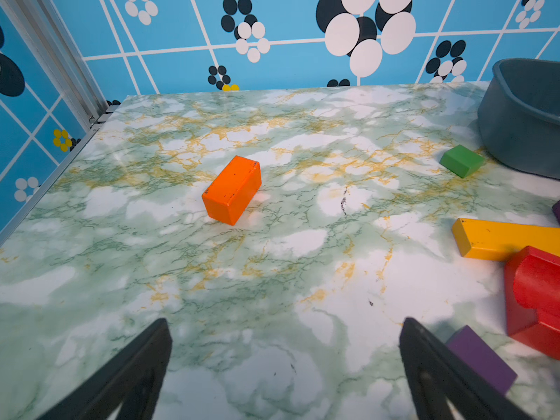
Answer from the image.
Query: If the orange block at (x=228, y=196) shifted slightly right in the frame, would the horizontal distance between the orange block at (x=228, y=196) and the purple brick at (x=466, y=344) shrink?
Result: Yes
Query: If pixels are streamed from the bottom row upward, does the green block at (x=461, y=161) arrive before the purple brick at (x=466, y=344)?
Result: No
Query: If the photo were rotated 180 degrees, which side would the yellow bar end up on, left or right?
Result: Left
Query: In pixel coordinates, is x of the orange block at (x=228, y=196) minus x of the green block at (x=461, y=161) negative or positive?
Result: Negative
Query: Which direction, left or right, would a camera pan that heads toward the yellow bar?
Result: Right
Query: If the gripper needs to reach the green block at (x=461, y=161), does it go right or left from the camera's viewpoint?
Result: Right
